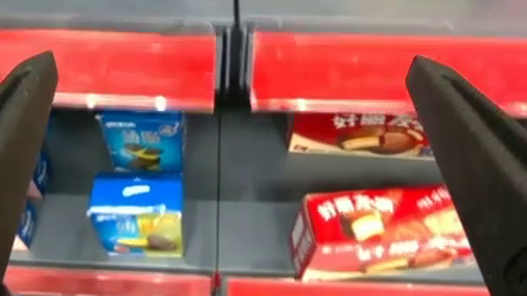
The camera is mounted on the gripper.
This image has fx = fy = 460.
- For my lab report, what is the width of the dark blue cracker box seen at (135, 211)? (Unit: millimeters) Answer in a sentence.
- The width of the dark blue cracker box seen at (135, 211) is 99 mm.
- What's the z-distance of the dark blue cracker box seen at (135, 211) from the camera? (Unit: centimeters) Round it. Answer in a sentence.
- The distance between the lens and the dark blue cracker box seen at (135, 211) is 49 cm.
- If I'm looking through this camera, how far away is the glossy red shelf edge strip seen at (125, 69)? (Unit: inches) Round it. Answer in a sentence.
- The estimated depth of the glossy red shelf edge strip seen at (125, 69) from the camera is 10 in.
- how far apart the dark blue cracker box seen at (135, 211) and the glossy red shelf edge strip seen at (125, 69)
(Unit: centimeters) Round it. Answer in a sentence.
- The segment joining the dark blue cracker box seen at (135, 211) and the glossy red shelf edge strip seen at (125, 69) has a length of 28 cm.
